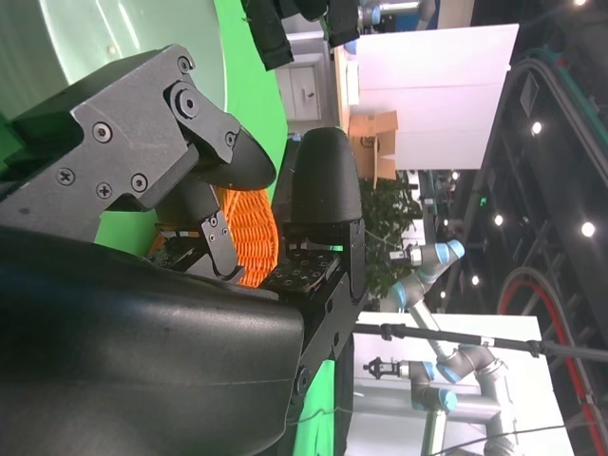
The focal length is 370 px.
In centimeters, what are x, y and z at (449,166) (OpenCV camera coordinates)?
(119.5, -51.0, 310.1)

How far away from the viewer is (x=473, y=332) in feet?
6.615

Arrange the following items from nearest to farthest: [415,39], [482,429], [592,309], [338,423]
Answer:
[338,423] < [482,429] < [415,39] < [592,309]

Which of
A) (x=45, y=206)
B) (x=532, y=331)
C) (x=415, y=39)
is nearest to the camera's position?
(x=45, y=206)

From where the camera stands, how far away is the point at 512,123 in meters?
5.113

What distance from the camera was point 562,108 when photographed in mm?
3851

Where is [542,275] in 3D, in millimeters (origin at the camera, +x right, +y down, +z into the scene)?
(3026, 618, 4706)

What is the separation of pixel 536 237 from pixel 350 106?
3581mm

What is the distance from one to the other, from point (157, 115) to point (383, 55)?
8.651ft

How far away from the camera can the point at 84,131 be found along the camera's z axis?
8.1cm

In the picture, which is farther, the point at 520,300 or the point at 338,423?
the point at 520,300

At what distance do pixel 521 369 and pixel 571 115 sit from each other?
3.036 metres

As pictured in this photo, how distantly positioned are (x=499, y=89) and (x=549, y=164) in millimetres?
2417

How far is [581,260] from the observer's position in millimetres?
3946

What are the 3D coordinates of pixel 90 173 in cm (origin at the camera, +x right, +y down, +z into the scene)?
(-4.9, -1.2, 8.3)

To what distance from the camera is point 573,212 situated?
4.006 metres

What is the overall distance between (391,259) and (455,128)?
6.168 ft

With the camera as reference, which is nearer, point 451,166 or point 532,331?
point 532,331

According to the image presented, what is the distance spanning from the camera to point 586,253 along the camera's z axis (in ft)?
12.608

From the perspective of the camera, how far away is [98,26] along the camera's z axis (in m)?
0.302

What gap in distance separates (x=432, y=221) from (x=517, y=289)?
1.583m

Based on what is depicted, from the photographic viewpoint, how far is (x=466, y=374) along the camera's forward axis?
1.653 meters

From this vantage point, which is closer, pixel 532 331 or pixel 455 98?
pixel 532 331
